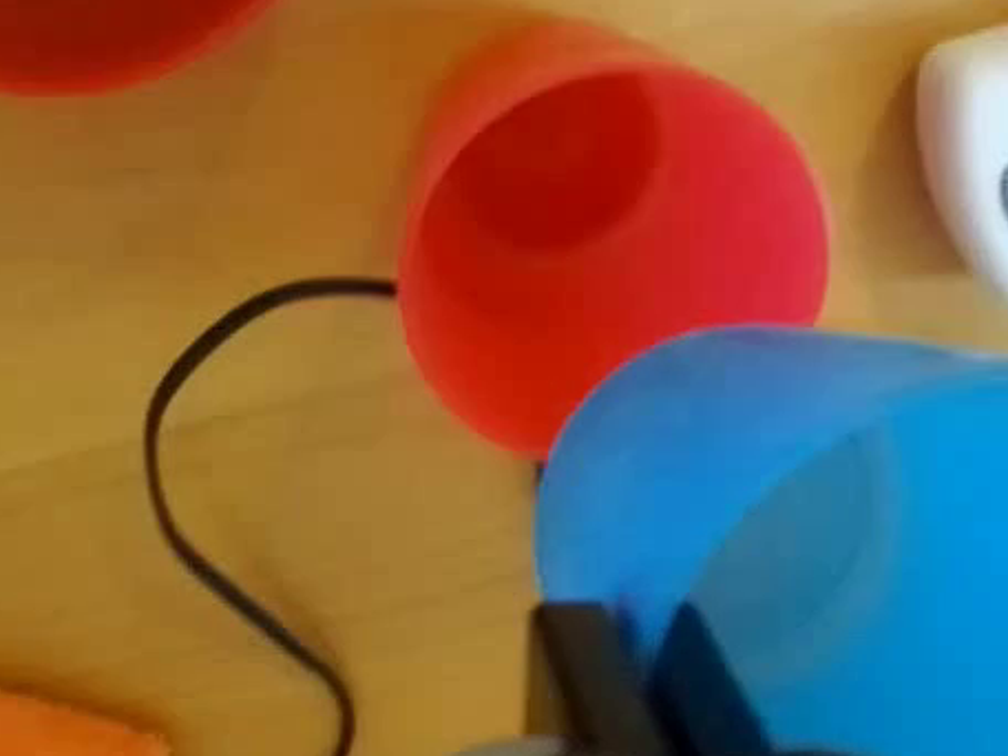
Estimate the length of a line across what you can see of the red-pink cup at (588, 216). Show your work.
Actual span: about 8.5 cm
Opposite edges: (400, 313), (774, 121)
Apparent span = sqrt((774 - 400)^2 + (313 - 121)^2) = 420 px
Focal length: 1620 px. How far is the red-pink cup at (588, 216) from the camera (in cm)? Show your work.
Depth = focal length * actual span / apparent span = 1620 * 8.5 / 420 = 32.8 cm
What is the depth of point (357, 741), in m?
0.445
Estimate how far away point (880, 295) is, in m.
0.379
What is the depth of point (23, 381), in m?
0.388
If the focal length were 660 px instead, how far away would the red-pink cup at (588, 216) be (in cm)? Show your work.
Depth = focal length * actual span / apparent span = 660 * 8.5 / 420 = 13.4 cm
